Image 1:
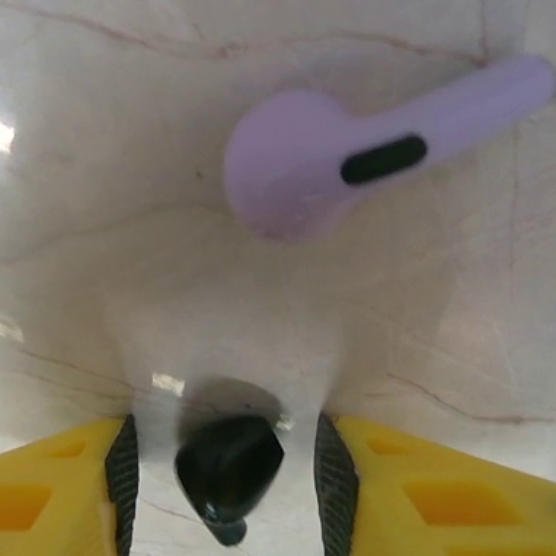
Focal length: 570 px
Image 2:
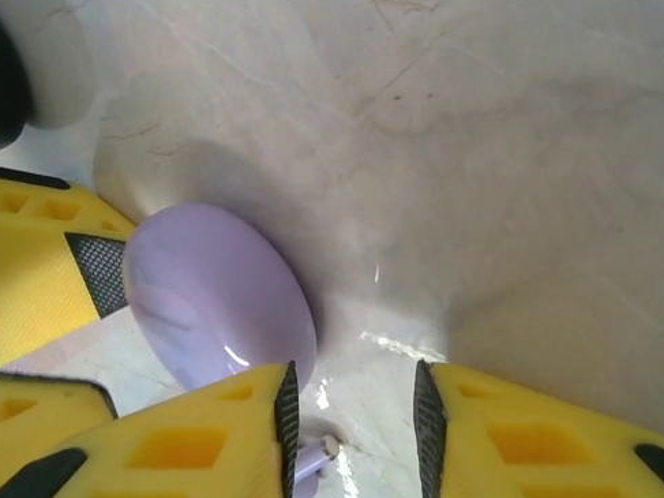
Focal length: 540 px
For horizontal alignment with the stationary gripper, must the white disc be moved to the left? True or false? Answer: False
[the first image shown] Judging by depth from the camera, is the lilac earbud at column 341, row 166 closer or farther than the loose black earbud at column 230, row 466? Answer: Closer
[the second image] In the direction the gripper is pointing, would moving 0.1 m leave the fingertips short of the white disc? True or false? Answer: False
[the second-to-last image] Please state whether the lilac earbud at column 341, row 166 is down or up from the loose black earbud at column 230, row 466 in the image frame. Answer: Up
